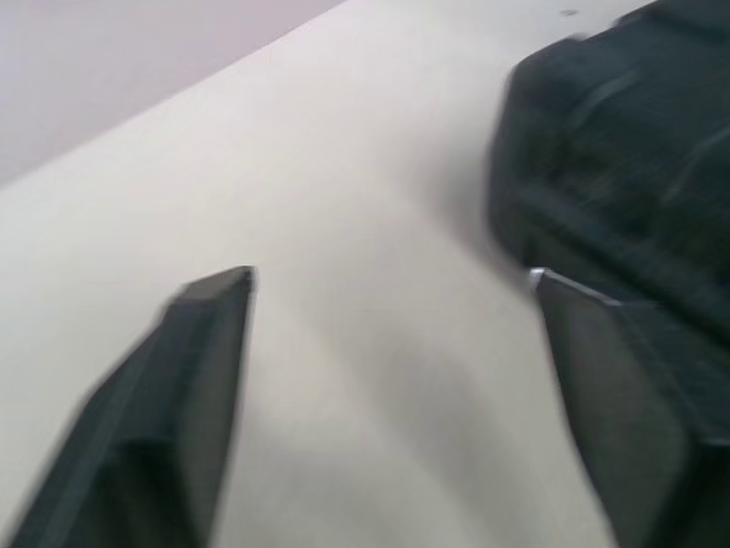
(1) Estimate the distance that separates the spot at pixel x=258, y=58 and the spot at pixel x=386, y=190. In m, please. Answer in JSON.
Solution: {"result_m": 0.097}
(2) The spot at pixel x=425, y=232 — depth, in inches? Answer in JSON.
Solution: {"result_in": 6.3}
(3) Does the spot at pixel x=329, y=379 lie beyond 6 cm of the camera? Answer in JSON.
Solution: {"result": true}
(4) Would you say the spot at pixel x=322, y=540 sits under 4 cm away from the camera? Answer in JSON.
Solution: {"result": false}
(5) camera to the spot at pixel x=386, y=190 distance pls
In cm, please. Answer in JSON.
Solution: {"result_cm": 17.1}
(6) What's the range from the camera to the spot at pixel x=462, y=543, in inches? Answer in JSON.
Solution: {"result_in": 4.2}
